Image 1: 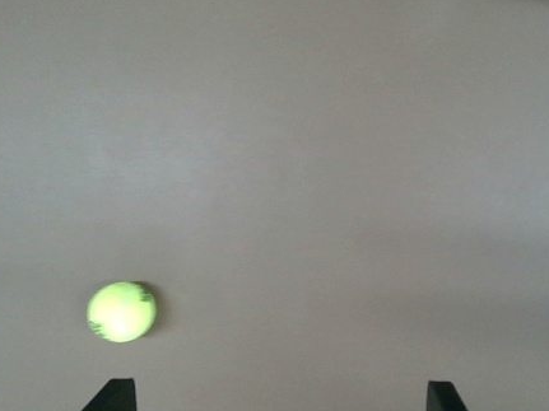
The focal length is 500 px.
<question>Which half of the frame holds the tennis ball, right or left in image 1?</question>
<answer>left</answer>
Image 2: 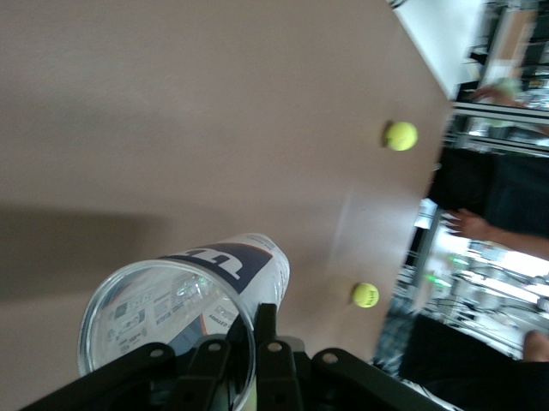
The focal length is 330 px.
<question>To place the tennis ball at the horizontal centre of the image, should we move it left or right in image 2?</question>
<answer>left</answer>
